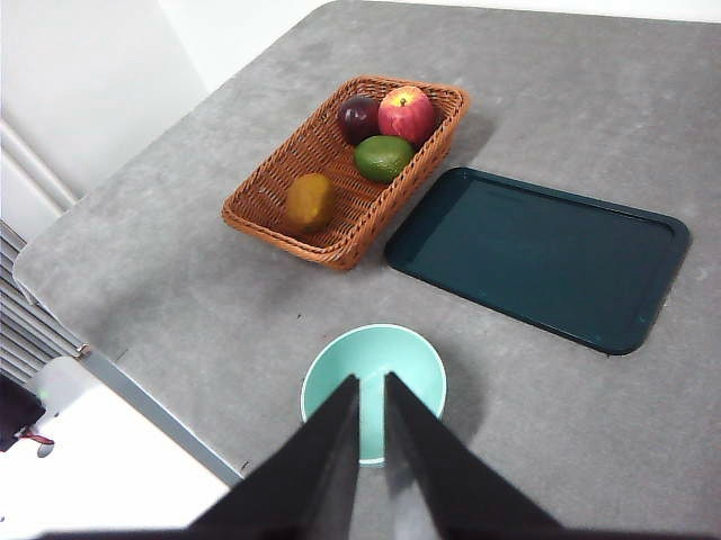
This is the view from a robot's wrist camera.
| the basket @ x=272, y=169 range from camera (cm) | 62.6 |
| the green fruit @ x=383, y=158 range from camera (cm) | 58.4 |
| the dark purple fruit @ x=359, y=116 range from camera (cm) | 62.9 |
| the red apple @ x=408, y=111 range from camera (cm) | 59.6 |
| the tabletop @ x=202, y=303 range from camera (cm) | 59.2 |
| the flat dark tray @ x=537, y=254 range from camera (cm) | 50.8 |
